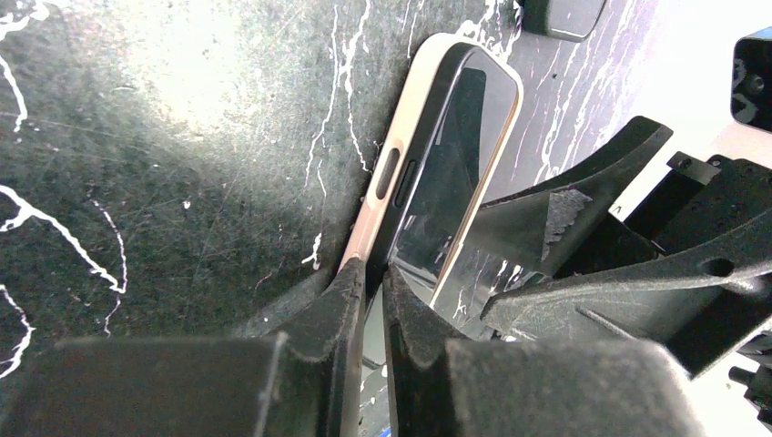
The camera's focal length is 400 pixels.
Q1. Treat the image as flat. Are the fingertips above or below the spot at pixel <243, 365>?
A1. above

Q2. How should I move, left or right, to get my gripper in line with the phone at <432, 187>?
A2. right

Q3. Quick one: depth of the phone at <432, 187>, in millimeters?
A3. 148

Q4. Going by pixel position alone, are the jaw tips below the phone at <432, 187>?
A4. yes

